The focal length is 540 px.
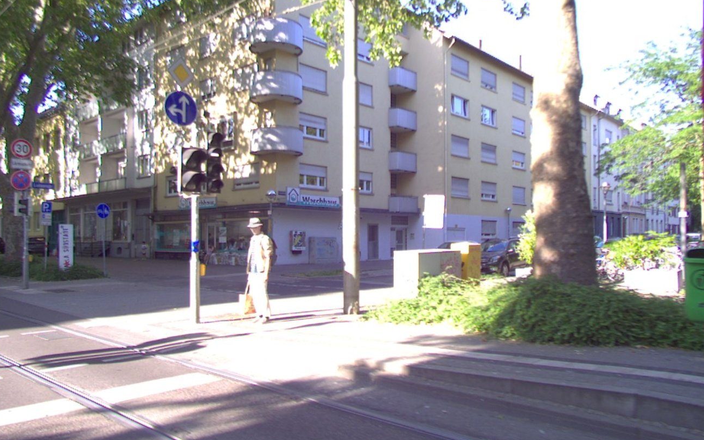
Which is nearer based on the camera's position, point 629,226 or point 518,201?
point 518,201

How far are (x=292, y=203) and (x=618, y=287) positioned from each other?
22.7 metres

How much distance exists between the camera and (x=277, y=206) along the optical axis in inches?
1075

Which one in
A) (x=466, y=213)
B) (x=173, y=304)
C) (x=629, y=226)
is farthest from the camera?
(x=629, y=226)

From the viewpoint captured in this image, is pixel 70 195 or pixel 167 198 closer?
pixel 167 198

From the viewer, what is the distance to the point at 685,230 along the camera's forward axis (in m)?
16.3

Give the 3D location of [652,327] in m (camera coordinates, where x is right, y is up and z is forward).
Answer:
(3.46, -1.20, 6.18)

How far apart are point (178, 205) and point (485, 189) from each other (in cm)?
2151

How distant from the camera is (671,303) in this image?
21.0 feet

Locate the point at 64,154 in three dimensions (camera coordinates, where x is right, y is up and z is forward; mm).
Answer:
(-25030, 5587, 47649)

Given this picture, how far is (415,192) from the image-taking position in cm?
3675

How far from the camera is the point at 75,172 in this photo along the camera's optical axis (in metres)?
44.8

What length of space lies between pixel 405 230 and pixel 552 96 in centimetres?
2991

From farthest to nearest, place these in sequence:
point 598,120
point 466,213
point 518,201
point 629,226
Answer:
1. point 629,226
2. point 598,120
3. point 518,201
4. point 466,213

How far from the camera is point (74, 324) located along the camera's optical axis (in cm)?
981

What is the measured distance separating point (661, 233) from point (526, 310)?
9.06 metres

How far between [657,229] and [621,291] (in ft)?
28.2

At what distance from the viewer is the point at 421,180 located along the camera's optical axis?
3646 centimetres

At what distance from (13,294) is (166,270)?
10.9 metres

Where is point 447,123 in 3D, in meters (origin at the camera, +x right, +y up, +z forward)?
(6.40, 6.19, 35.98)

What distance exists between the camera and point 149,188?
37491 millimetres

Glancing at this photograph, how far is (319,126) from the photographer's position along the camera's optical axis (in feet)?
102
